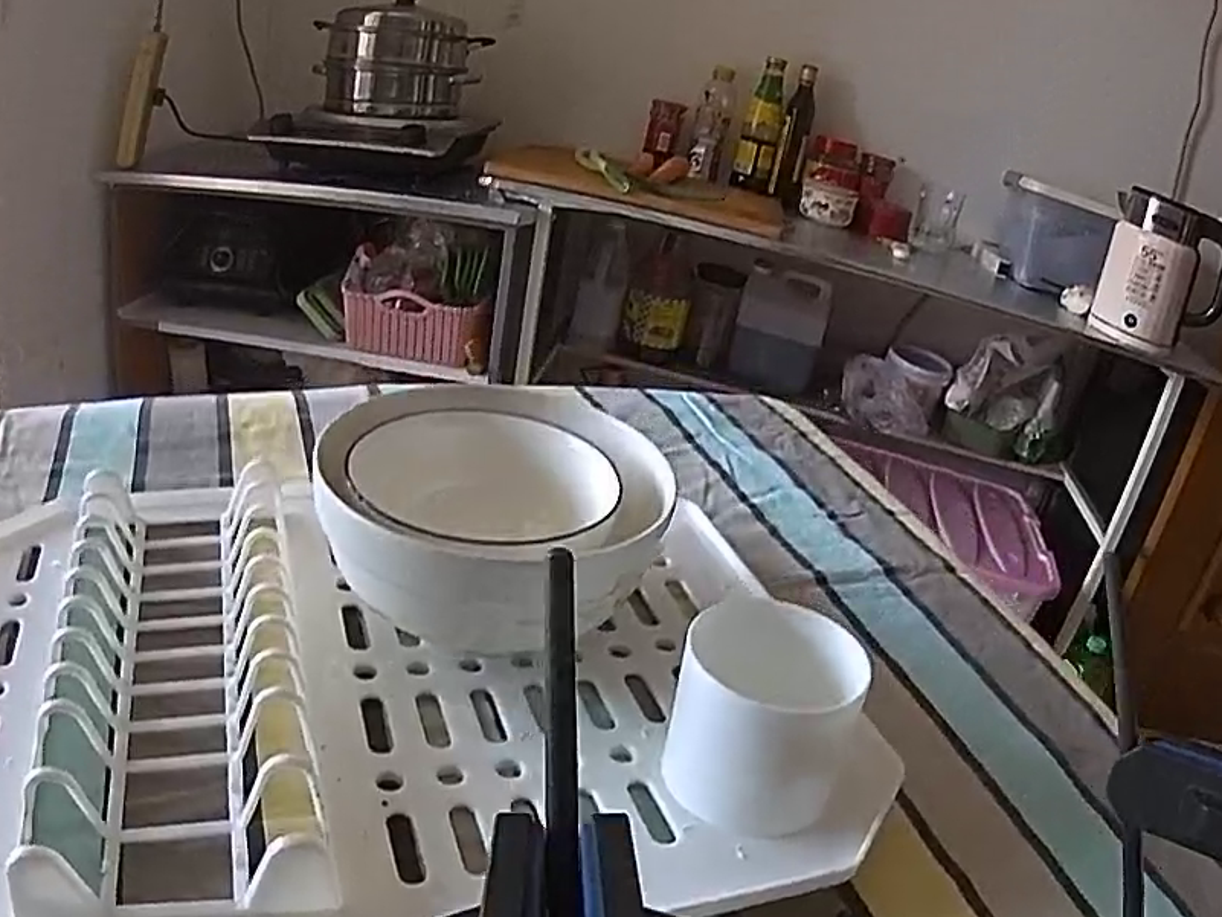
- To blur out the part of the white drying rack at column 159, row 759 for privacy, which half of the image should I blur, right or left?
- left
- Would cropping away the right half of the photo leave the part of the white drying rack at column 159, row 759 in it?
- yes
